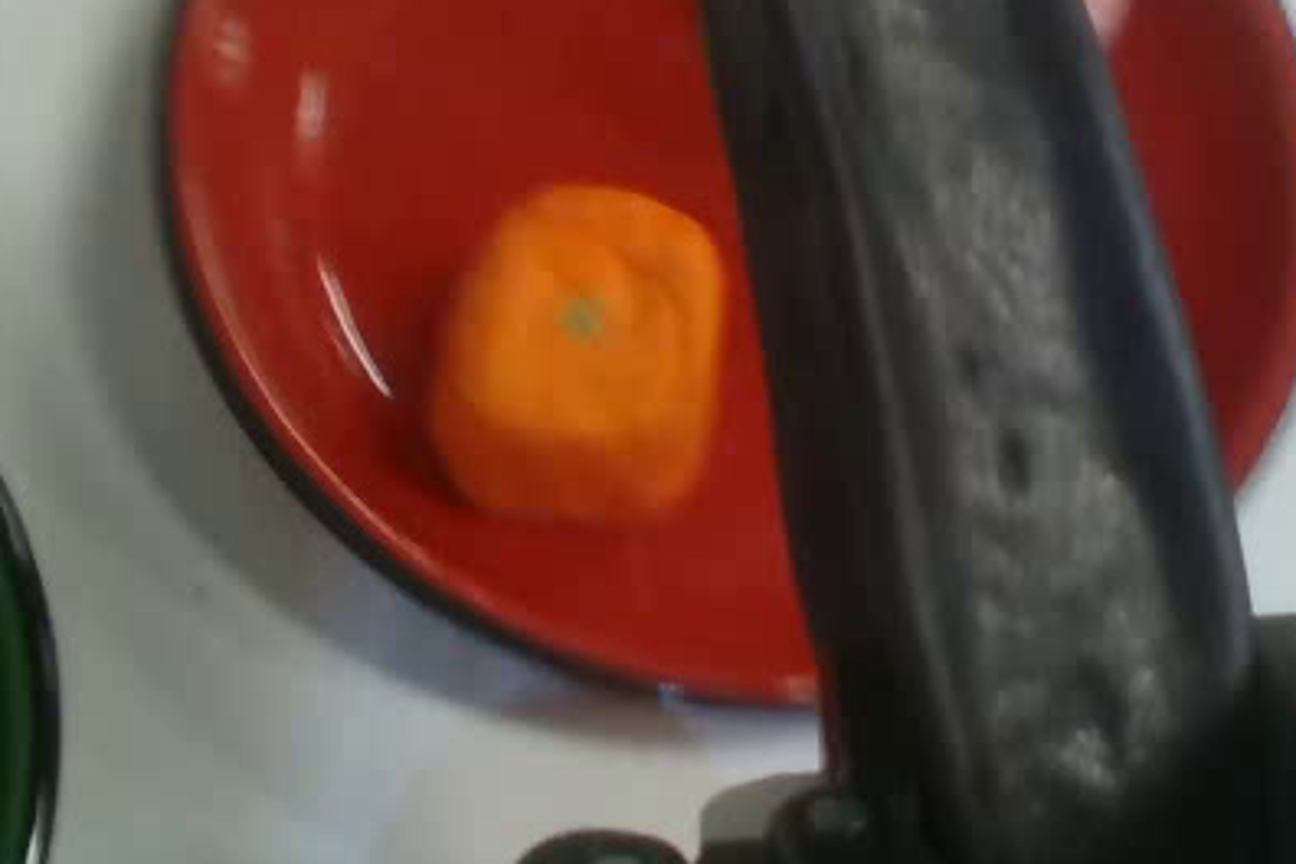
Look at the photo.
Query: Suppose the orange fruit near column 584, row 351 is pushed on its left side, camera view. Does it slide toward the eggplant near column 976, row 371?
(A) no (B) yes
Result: B
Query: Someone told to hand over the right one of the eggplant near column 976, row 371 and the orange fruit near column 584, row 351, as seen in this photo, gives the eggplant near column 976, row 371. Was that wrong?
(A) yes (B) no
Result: B
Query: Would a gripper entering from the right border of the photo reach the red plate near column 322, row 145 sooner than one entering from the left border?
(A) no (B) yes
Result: A
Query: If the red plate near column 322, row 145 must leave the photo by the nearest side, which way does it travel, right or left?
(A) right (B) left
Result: B
